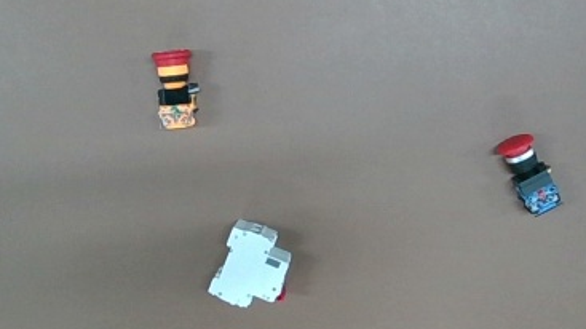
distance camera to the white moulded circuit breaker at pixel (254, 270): 24 in
